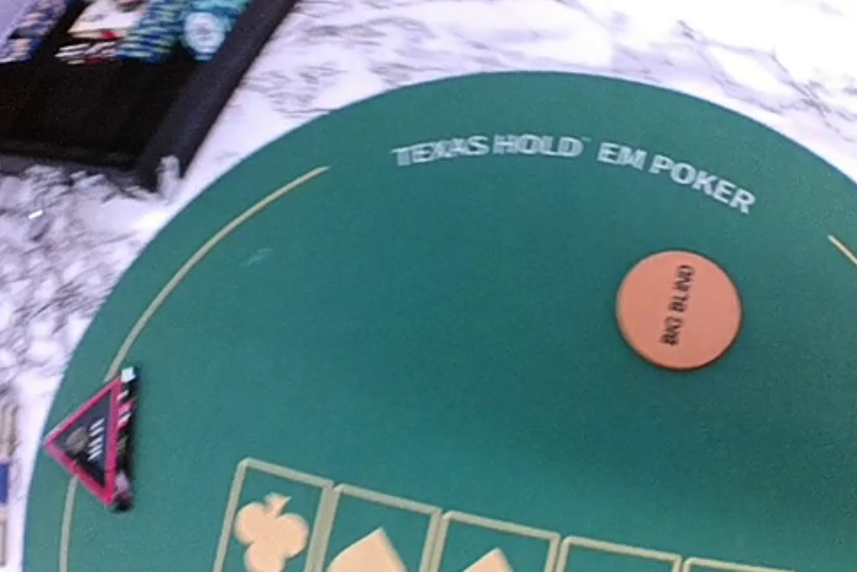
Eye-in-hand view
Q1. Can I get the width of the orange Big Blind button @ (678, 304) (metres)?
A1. My estimate is 0.050 metres.

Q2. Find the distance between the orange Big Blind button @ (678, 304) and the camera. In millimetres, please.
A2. Looks like 234 millimetres.

